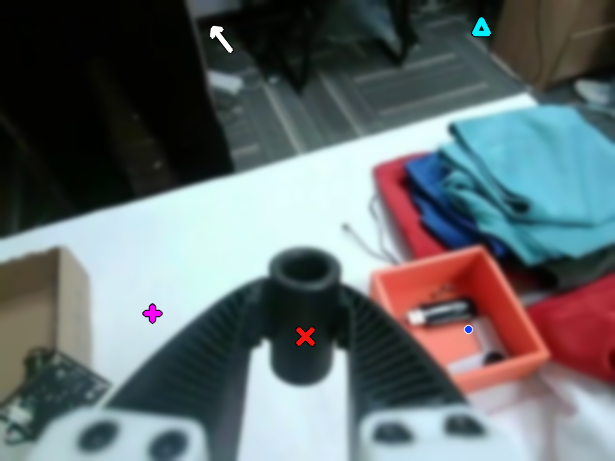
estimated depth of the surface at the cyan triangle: 176 centimeters
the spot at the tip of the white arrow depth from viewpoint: 185 centimeters
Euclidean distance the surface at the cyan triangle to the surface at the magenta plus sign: 183 centimeters
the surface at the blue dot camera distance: 37 centimeters
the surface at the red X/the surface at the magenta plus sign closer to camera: the surface at the red X
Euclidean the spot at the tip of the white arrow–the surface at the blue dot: 184 centimeters
